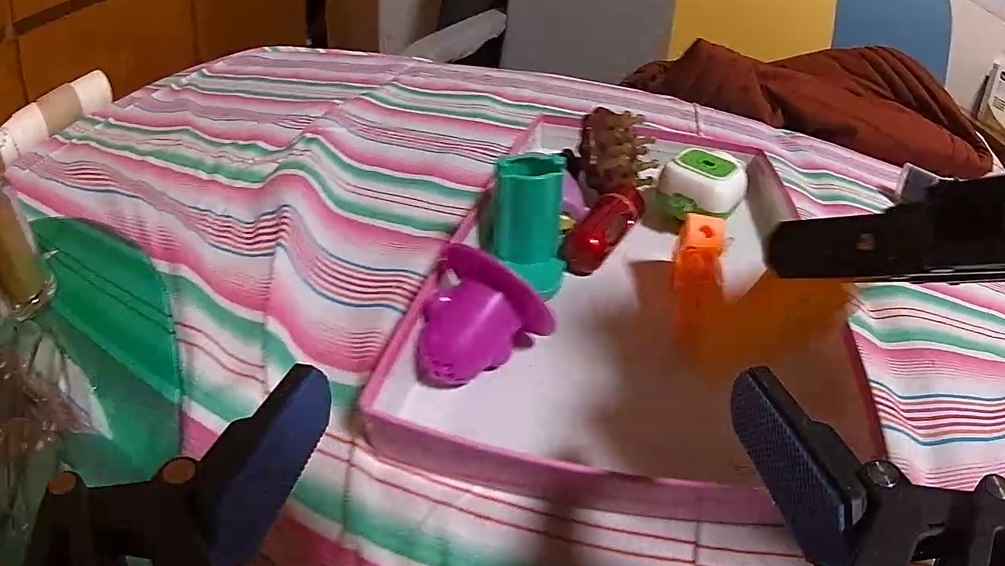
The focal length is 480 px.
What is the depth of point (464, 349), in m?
0.18
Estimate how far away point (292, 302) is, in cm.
21.1
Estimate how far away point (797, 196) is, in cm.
36.9
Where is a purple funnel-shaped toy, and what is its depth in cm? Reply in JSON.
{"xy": [475, 319], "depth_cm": 18.2}
